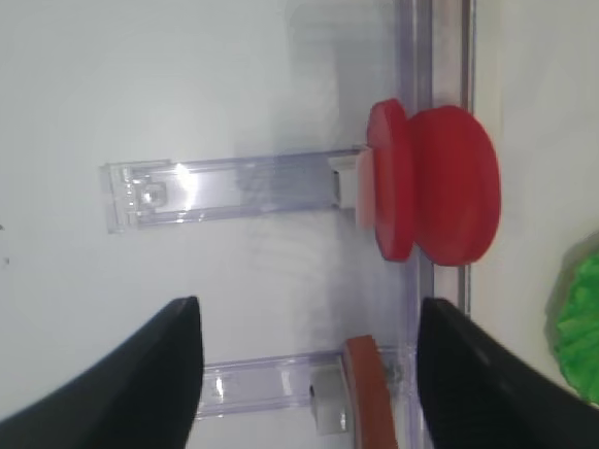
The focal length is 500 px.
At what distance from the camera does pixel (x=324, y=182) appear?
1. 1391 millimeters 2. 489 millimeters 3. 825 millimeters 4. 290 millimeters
4
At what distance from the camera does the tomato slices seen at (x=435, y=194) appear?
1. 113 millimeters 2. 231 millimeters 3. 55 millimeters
2
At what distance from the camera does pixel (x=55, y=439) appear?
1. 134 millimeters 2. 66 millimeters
2
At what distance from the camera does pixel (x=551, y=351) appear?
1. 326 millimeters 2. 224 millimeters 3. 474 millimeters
1
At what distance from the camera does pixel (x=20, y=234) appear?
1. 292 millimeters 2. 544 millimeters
1
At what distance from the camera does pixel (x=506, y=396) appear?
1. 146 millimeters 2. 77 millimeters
2
